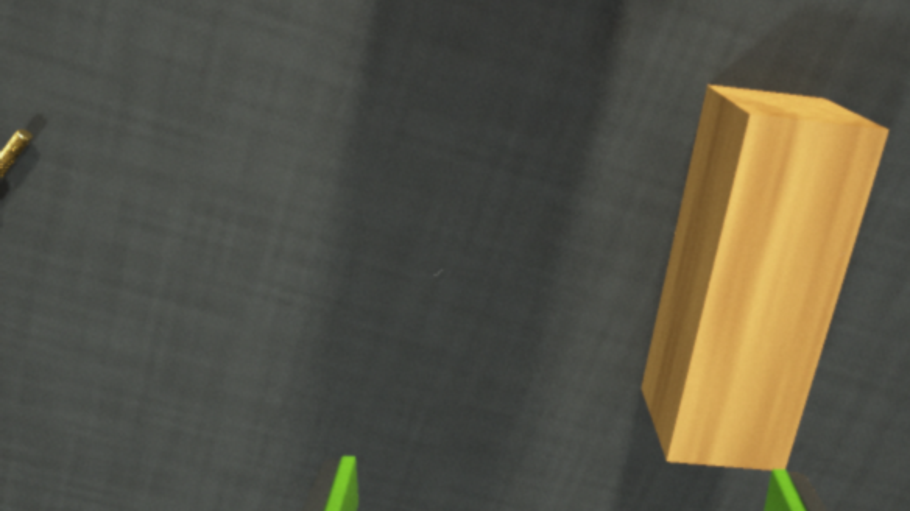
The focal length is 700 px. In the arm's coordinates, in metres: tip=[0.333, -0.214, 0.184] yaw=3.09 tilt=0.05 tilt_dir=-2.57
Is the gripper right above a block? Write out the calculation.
Block: at (754, 273)
Where the gripper would land: (527, 246)
Offset right in the image ≈ 0.057 m
Offset up in the image ≈ 0.008 m, after correcting for the viewing angle (in raw pixels, the point is below the landing spot)
Image right, in the arm's axes = (cos(yaw), sin(yaw)) = (cos(3.09), sin(3.09)) = (-0.999, 0.052)
Image up, in the arm's axes = (-sin(yaw), cos(yaw)) = (-0.052, -0.999)
Move = offset right × image right + offset up × image up = 0.057 × (-0.999, 0.052) + 0.008 × (-0.052, -0.999) = (-0.057, -0.005) m
New position = tip + move = (0.333, -0.214) + (-0.057, -0.005) = (0.276, -0.219) m
Length of the move = √((-0.057)² + (-0.005)²) = 0.057 m
Lined up (within 0.02 m)? 0.057 ≥ 0.02, so no
